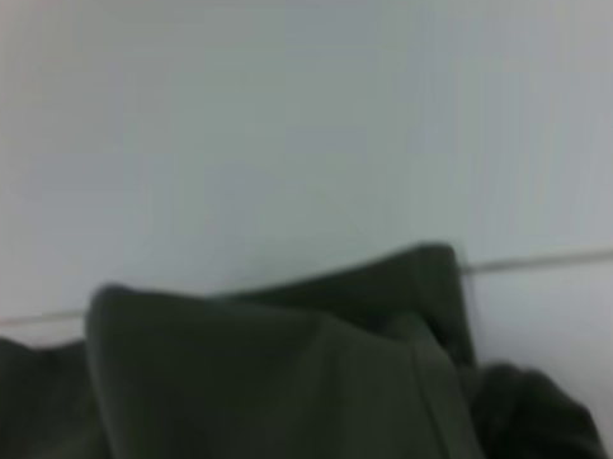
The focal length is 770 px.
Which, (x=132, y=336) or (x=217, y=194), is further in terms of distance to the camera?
(x=217, y=194)

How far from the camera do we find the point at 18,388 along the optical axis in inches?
13.68

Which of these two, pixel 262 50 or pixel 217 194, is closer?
pixel 217 194

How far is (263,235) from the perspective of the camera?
0.376m

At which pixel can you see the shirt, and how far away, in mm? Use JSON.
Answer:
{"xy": [262, 419], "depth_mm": 258}

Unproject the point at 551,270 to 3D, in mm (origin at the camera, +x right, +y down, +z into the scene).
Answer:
(96, 16, 305)

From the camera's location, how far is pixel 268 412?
0.850ft

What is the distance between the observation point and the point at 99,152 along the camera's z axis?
0.471m

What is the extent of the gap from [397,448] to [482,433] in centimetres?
3.1

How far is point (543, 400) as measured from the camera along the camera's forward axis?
259 millimetres

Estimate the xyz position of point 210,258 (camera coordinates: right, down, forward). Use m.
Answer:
(-0.048, 0.014, 0.380)

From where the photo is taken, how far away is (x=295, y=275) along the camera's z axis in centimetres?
35.2

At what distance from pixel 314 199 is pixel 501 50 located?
12.2cm

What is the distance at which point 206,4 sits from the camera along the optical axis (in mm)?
531

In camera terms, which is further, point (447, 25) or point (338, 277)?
point (447, 25)

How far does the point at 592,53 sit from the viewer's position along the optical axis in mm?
365

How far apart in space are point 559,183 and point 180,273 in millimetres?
182

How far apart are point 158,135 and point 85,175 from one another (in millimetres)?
51
